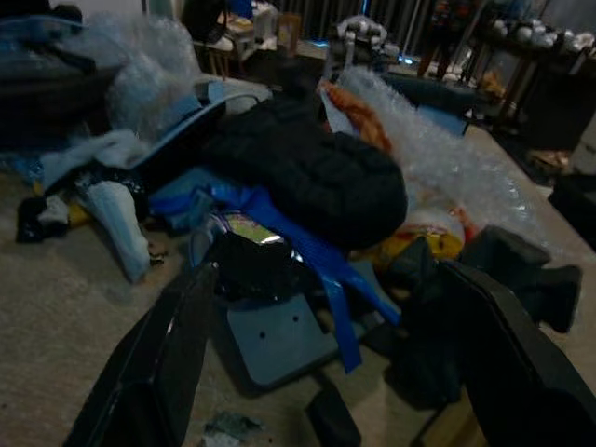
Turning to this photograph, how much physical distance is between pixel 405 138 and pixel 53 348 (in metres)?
0.302

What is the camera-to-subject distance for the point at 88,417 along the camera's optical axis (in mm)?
65

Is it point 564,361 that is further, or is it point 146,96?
point 146,96

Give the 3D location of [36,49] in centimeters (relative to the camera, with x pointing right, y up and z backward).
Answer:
(-26.2, 17.1, -38.2)

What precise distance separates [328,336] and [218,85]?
0.812 feet

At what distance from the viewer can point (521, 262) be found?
0.193 meters

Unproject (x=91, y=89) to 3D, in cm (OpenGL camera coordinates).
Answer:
(-17.8, 11.2, -32.8)

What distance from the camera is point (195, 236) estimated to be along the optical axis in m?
0.221

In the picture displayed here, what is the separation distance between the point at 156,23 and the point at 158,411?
1.374 feet

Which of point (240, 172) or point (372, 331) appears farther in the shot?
point (240, 172)

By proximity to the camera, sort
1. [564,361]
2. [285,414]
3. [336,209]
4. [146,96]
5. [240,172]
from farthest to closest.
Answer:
1. [146,96]
2. [240,172]
3. [336,209]
4. [285,414]
5. [564,361]

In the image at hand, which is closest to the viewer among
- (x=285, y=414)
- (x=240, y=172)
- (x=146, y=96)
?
(x=285, y=414)

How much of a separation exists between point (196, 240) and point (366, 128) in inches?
7.30

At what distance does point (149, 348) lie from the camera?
0.067m

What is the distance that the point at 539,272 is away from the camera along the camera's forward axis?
19.2 cm

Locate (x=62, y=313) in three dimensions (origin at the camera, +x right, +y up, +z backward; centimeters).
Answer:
(-13.3, -5.3, -21.5)

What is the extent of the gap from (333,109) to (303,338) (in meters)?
0.220

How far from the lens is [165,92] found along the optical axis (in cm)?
33.7

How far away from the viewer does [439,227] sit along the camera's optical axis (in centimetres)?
26.0

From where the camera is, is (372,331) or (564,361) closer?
(564,361)

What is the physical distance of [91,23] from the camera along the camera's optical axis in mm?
419

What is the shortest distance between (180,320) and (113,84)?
33.8 cm

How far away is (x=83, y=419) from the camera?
0.218ft
